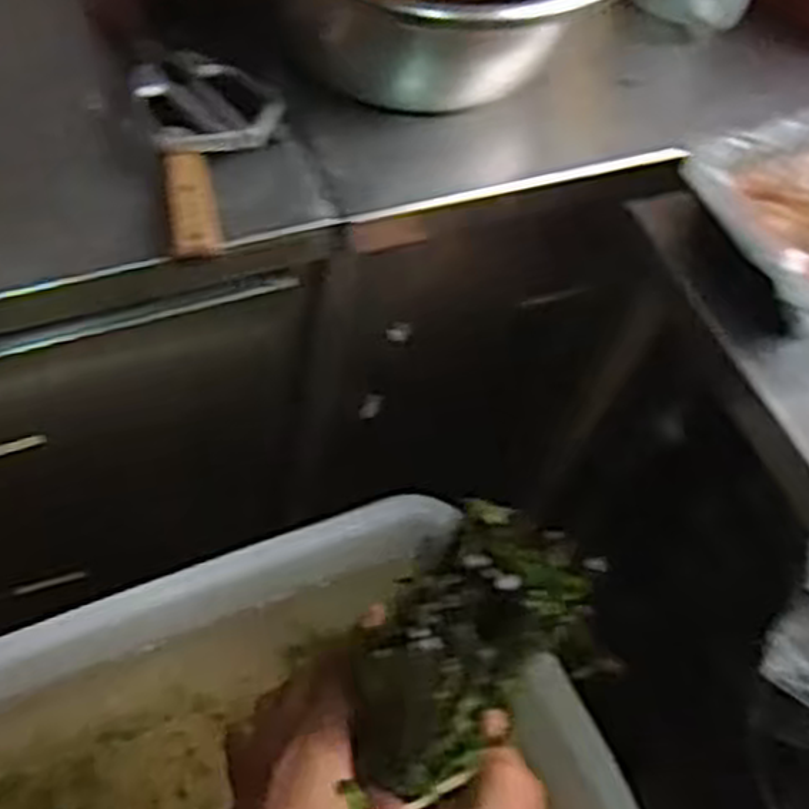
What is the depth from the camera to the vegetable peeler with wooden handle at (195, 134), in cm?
72.0
